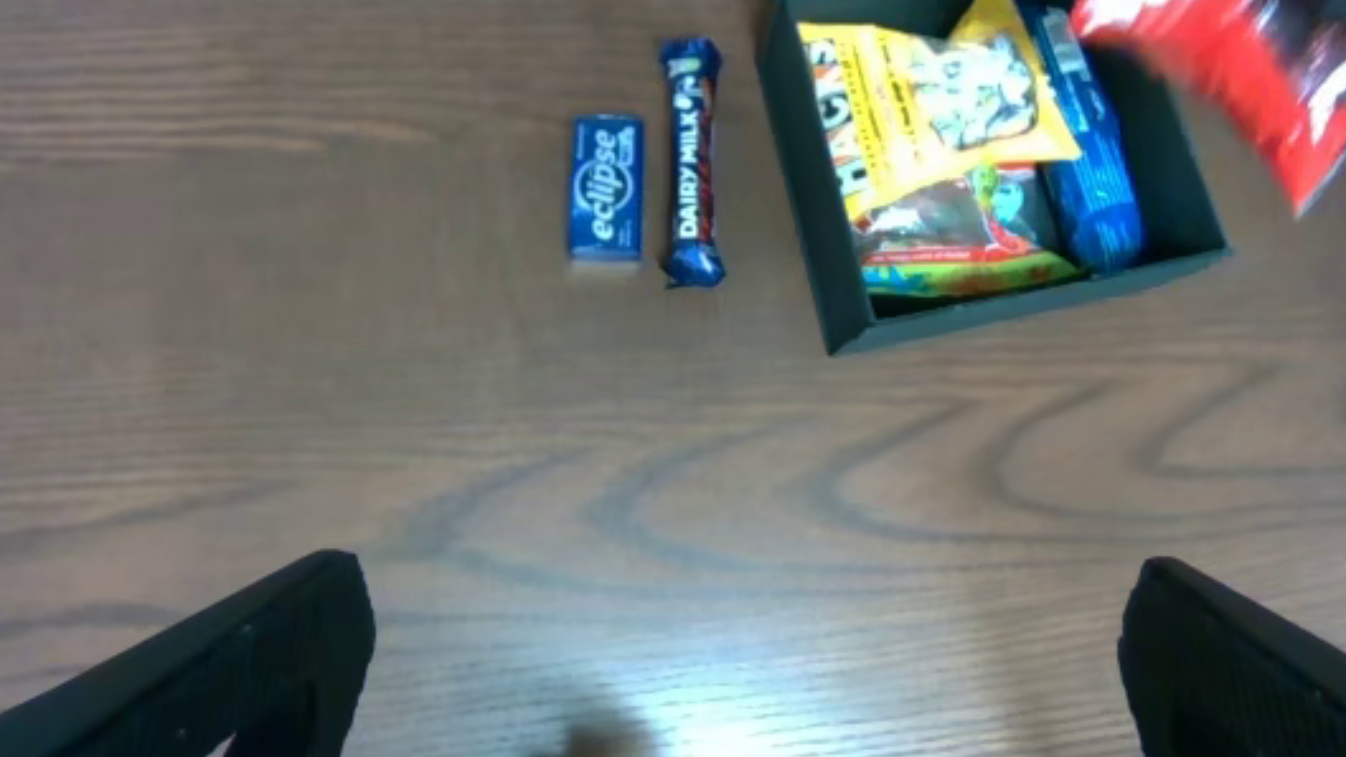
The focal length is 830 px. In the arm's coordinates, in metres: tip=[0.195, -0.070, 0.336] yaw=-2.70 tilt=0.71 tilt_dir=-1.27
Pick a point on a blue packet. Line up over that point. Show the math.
Blue packet: pixel (1093, 191)
Going straight down, the gripper lands at: (654, 533)
Offset right in the picture ≈ 0.234 m
Offset up in the picture ≈ 0.185 m
Picture right, in the arm's axes = (cos(yaw), sin(yaw)) = (cos(-2.70), sin(-2.70)) = (-0.904, -0.427)
Picture up, in the arm's axes = (-sin(yaw), cos(yaw)) = (0.427, -0.904)
Move = offset right * picture right + offset up * picture up = 0.234 * (-0.904, -0.427) + 0.185 * (0.427, -0.904) = (-0.133, -0.267) m
Goal = tip + move = (0.195, -0.070) + (-0.133, -0.267) = (0.062, -0.337) m
Length of the move = sqrt((-0.133)^2 + (-0.267)^2) = 0.298 m
Already lined up (within 0.02 m)? 0.298 >= 0.02, so no
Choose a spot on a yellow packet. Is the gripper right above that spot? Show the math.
Yellow packet: pixel (933, 105)
Going straight down, the gripper lands at: (654, 533)
Offset right in the picture ≈ 0.140 m
Offset up in the picture ≈ 0.224 m
Picture right, in the arm's axes = (cos(yaw), sin(yaw)) = (cos(-2.70), sin(-2.70)) = (-0.904, -0.427)
Picture up, in the arm's axes = (-sin(yaw), cos(yaw)) = (0.427, -0.904)
Move = offset right * picture right + offset up * picture up = 0.140 * (-0.904, -0.427) + 0.224 * (0.427, -0.904) = (-0.031, -0.262) m
Goal = tip + move = (0.195, -0.070) + (-0.031, -0.262) = (0.164, -0.332) m
Length of the move = sqrt((-0.031)^2 + (-0.262)^2) = 0.264 m
Lined up (within 0.02 m)? 0.264 >= 0.02, so no
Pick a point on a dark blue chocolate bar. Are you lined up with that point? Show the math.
Dark blue chocolate bar: pixel (692, 57)
Going straight down, the gripper lands at: (654, 533)
Offset right in the picture ≈ 0.011 m
Offset up in the picture ≈ 0.260 m
Picture right, in the arm's axes = (cos(yaw), sin(yaw)) = (cos(-2.70), sin(-2.70)) = (-0.904, -0.427)
Picture up, in the arm's axes = (-sin(yaw), cos(yaw)) = (0.427, -0.904)
Move = offset right * picture right + offset up * picture up = 0.011 * (-0.904, -0.427) + 0.260 * (0.427, -0.904) = (0.101, -0.240) m
Goal = tip + move = (0.195, -0.070) + (0.101, -0.240) = (0.296, -0.310) m
Length of the move = sqrt(0.101^2 + (-0.240)^2) = 0.260 m
Lined up (within 0.02 m)? 0.260 >= 0.02, so no
